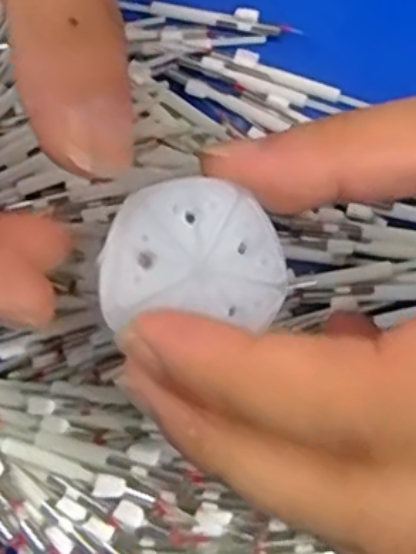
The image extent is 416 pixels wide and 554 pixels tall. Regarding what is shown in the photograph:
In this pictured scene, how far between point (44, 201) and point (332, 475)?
6.00 inches

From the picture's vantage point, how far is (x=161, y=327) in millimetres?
144

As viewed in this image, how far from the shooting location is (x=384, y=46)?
0.900ft

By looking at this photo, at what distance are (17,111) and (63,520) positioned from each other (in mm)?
128

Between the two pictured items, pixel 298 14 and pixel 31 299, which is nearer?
pixel 31 299

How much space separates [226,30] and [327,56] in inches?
1.46

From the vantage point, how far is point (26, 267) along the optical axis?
16.2cm

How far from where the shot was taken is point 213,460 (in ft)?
0.508

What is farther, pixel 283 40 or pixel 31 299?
pixel 283 40

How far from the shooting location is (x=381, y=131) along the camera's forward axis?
0.161m

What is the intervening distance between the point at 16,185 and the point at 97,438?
0.286 feet

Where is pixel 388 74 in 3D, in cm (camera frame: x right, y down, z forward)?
(6.4, -7.1, 27.0)

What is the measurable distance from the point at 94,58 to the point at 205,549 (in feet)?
0.447

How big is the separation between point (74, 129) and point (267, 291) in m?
0.053

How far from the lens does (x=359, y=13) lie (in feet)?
0.909

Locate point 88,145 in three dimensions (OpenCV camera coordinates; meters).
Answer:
(-0.022, -0.024, 0.145)

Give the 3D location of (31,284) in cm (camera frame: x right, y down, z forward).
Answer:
(-3.5, 0.1, 16.2)

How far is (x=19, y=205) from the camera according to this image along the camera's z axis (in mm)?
264

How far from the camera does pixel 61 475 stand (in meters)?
0.231

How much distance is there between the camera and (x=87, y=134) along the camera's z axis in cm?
14.4
